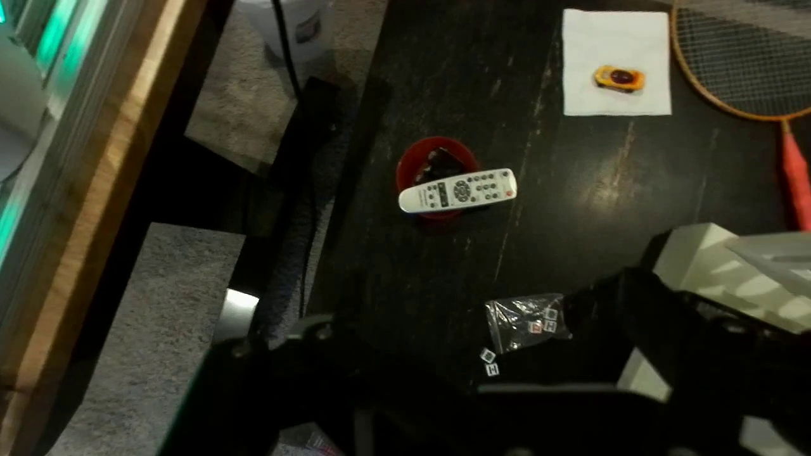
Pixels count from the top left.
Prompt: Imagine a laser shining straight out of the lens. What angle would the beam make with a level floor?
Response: About 89 deg

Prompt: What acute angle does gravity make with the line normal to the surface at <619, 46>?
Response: About 2 deg

